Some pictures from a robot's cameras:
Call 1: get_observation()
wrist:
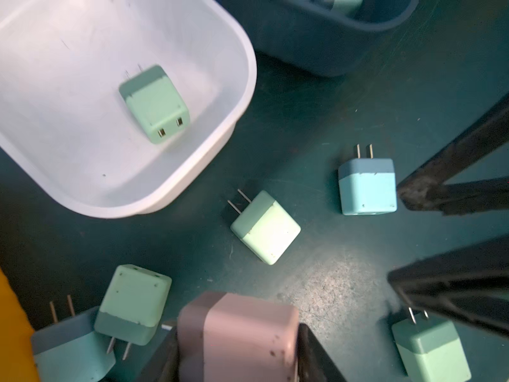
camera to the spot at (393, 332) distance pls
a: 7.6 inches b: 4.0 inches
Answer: a
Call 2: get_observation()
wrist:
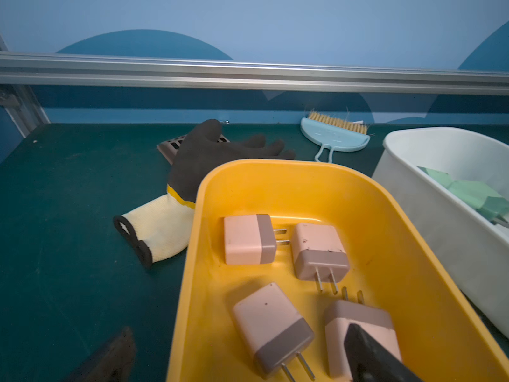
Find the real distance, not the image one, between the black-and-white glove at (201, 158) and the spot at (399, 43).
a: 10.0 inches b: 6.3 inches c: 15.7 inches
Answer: c
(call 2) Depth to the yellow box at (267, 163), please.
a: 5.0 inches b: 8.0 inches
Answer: b
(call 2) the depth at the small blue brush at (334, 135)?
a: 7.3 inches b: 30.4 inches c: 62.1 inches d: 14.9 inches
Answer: d
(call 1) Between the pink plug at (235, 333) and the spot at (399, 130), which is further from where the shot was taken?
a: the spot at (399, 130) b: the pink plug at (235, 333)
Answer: a
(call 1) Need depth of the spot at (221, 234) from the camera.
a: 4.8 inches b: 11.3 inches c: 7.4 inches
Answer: c
